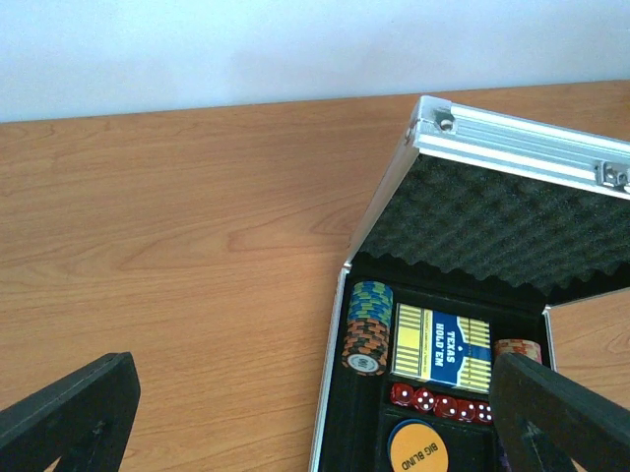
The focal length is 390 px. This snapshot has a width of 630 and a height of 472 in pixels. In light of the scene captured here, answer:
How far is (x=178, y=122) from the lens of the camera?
1.560 ft

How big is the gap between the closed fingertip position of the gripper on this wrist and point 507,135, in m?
0.155

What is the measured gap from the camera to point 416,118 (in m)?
0.186

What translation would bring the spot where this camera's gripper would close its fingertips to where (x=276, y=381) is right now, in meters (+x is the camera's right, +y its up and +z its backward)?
(-0.032, -0.093, -0.248)

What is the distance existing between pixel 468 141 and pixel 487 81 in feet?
1.539

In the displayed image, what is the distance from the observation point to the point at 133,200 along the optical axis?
41.5 centimetres

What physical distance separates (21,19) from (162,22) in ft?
0.412

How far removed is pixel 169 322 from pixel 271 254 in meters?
0.118

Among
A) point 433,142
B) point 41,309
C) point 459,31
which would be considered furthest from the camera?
point 459,31

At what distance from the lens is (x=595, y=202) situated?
0.656ft

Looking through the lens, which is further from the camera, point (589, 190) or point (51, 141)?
point (51, 141)

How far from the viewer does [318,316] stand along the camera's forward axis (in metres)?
0.377

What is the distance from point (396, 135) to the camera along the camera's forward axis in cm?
50.7

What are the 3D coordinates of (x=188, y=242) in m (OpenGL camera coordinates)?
(-0.127, -0.005, -0.398)

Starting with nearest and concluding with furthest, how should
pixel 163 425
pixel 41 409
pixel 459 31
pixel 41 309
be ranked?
pixel 41 409 < pixel 163 425 < pixel 41 309 < pixel 459 31

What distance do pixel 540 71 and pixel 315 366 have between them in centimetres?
55.1

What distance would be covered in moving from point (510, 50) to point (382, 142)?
0.752 ft

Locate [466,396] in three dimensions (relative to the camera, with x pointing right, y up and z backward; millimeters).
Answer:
(136, -140, -336)

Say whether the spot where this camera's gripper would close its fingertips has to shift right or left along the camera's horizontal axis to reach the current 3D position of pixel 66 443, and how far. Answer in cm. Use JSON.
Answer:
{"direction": "left", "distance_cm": 4.5}

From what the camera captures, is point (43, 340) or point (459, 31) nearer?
point (43, 340)

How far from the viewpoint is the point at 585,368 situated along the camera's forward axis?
0.382 metres

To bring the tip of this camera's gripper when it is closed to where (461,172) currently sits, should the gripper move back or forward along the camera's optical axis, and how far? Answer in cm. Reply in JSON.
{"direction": "forward", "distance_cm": 10.9}

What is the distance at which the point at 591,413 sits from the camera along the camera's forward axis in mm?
62

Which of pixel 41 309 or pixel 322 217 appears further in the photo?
pixel 322 217

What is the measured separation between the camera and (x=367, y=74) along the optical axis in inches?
19.96

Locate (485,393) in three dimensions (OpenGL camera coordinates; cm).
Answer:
(15.3, -13.7, -33.6)

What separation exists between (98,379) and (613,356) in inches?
18.99
